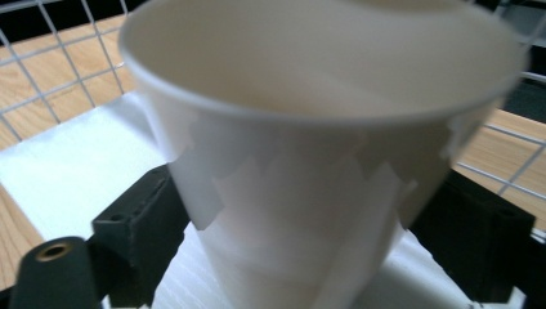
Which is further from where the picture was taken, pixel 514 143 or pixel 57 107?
pixel 57 107

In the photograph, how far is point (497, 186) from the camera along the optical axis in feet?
0.582

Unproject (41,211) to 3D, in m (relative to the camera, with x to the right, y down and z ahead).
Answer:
(-0.121, 0.030, 0.146)

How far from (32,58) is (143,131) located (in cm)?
23.2

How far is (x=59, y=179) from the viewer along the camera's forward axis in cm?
16.2

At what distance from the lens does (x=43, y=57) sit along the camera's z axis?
312mm

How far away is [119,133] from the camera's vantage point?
0.192 metres

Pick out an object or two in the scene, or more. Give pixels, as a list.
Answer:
- paper cup (316, 147)

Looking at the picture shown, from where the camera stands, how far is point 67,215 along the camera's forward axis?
14.4 cm

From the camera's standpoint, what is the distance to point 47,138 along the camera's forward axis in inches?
7.44

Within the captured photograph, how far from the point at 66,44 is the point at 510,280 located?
25.5cm

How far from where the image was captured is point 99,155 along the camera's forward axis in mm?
177

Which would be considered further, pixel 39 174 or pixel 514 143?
pixel 514 143

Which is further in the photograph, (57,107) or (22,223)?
(57,107)

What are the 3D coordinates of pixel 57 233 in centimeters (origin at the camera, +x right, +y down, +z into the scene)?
(-10.6, 3.9, 13.7)

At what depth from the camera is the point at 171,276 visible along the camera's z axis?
12.2cm

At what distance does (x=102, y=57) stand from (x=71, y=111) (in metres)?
0.105

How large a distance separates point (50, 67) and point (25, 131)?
116mm
